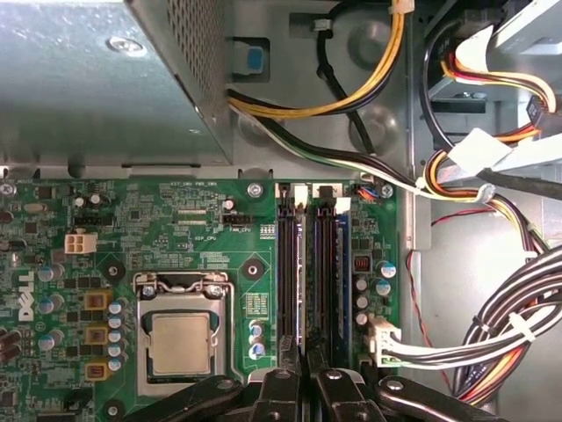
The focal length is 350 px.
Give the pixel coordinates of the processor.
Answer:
[180,344]

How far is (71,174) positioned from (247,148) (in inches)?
3.97

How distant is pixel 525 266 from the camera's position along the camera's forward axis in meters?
0.147

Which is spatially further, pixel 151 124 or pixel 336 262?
pixel 336 262

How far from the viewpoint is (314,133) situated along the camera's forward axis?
20.4 cm

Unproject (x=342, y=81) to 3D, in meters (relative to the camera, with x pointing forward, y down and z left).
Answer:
(0.206, -0.080, -0.037)

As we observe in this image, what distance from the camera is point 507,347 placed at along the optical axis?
0.457ft

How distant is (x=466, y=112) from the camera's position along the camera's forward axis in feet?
0.662

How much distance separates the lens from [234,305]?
7.45 inches

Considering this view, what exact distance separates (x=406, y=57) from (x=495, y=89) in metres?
0.053

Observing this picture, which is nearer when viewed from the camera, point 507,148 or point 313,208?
point 507,148

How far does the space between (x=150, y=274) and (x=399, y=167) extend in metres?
0.154

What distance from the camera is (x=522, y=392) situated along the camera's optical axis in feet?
0.712

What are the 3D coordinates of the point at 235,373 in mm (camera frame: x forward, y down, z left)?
(187, 85, 24)

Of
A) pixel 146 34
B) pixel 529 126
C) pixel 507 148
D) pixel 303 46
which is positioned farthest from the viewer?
pixel 303 46

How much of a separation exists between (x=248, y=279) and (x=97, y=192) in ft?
0.310

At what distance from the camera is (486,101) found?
0.202 metres

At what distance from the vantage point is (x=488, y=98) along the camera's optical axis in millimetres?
198
